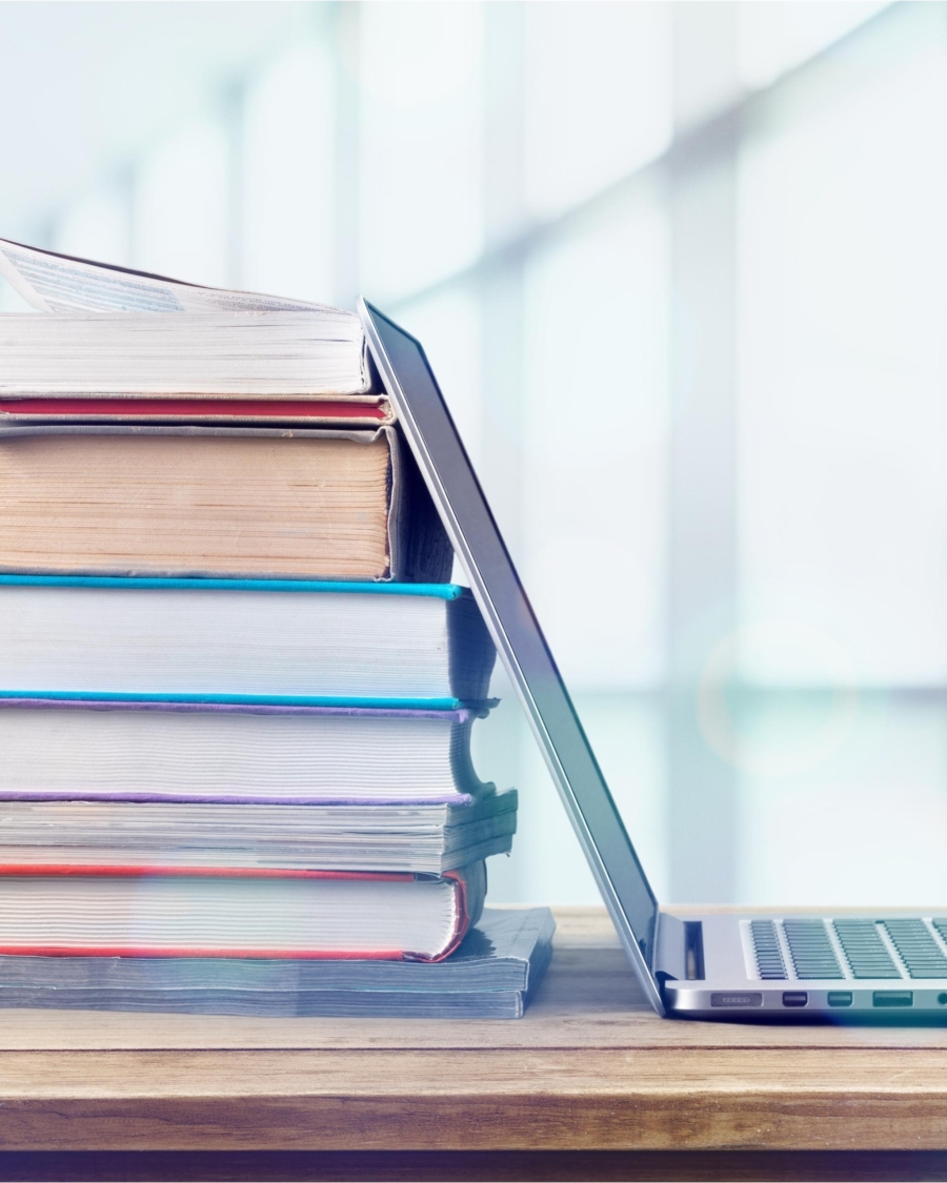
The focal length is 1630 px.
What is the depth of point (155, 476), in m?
0.499
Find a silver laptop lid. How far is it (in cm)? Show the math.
Position in the image: (519, 637)
Opposite edges: (359, 301), (661, 1011)
Size in the image = sqrt((661 - 359)**2 + (1011 - 301)**2) = 772 px
Physical size ~ 23.0 cm
Depth = focal length * physical size / size in the image = 1630 * 23.0 / 772 = 48.6 cm
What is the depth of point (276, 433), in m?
0.491
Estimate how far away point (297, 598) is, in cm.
48.7
